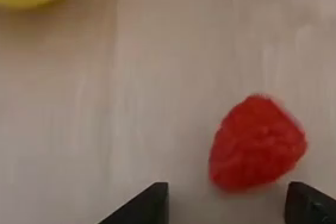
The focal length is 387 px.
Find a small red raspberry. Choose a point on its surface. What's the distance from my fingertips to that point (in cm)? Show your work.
Where the fingertips would meet: pixel (228, 202), depth ≈ 11.0 cm
Small red raspberry: pixel (258, 143), depth ≈ 9.8 cm
Ahead = object depth - fingertip depth = 9.8 - 11.0 = -1.2 cm
Right of the fingertips ≈ 0.6 cm
Down from the fingertips ≈ -1.7 cm
Total distance = √(ahead² + right² + down²) = √((-1.2)² + 0.6² + (-1.7)²) = 2.2 cm
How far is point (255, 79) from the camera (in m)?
0.12
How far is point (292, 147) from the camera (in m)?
0.10
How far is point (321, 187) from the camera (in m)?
0.11
